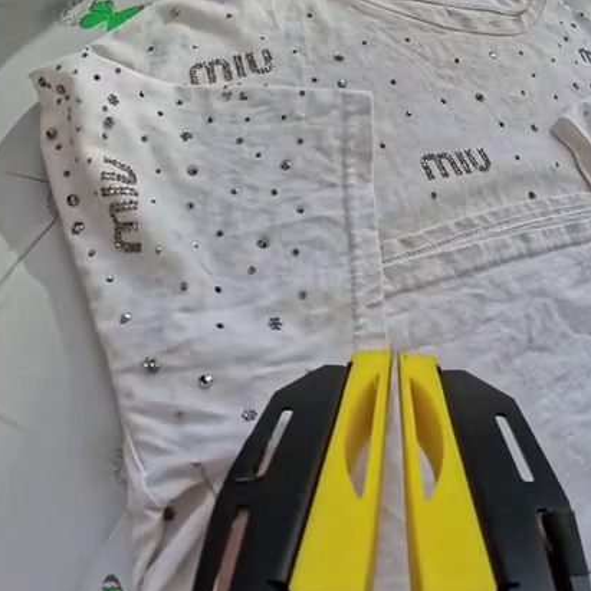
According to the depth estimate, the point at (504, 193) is 257 millimetres from the camera.
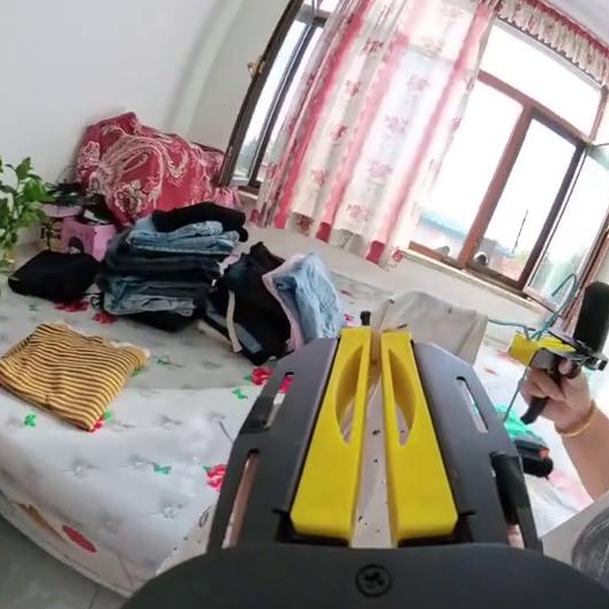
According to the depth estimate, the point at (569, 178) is 2231 millimetres from the camera.
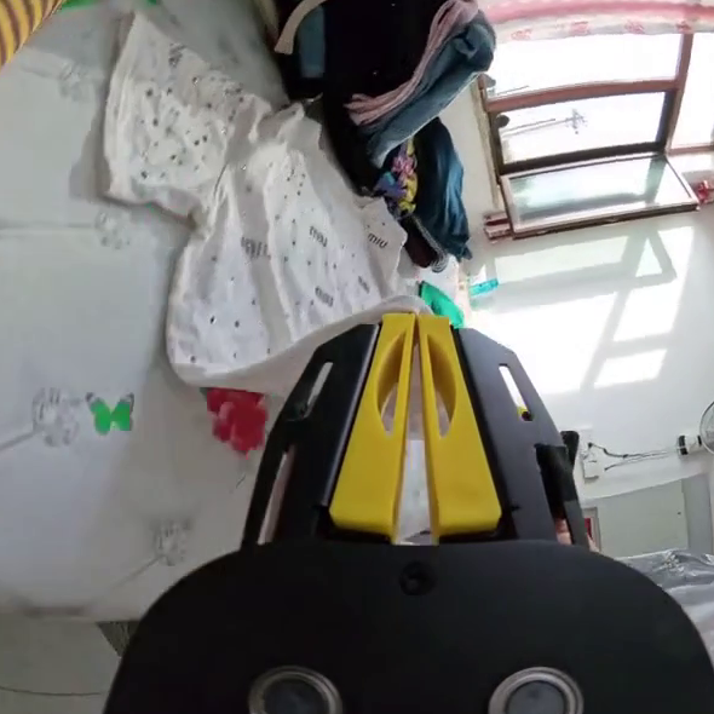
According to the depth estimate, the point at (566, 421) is 2141 millimetres from the camera.
